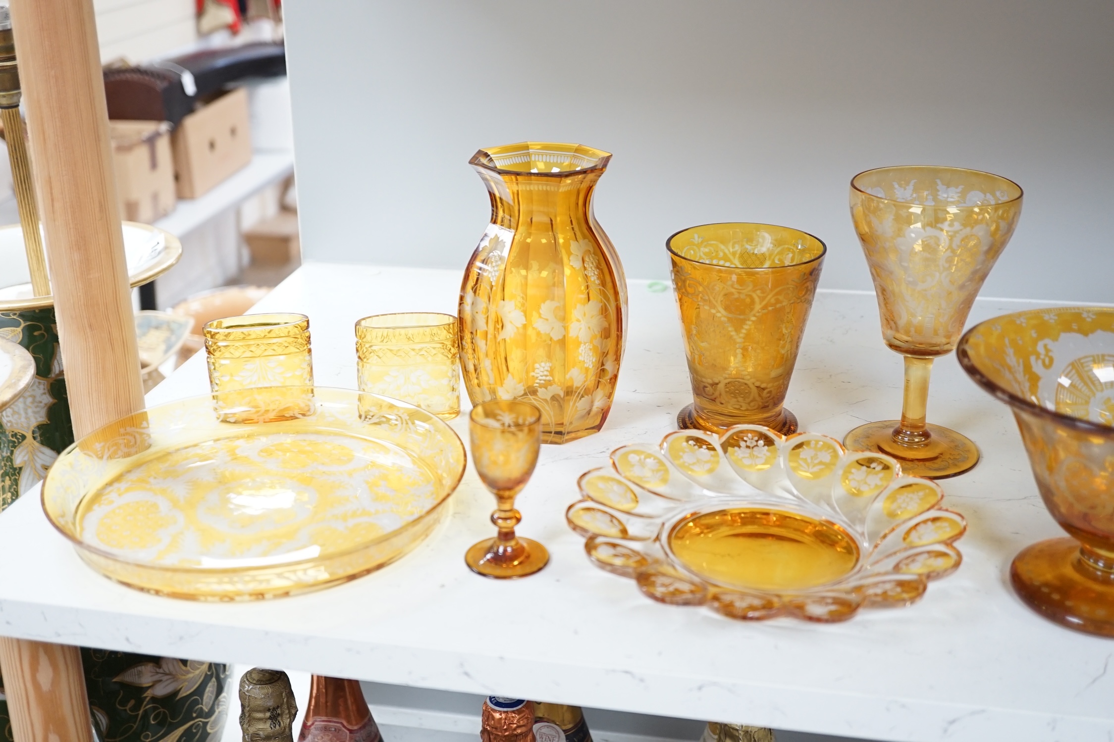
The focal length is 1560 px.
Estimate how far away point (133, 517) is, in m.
0.819
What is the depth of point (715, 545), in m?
0.811
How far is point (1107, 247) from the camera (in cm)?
110.7
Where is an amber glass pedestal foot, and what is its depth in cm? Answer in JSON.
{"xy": [918, 457], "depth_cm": 87.8}
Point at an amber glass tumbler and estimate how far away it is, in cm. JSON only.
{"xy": [742, 318], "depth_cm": 87.3}
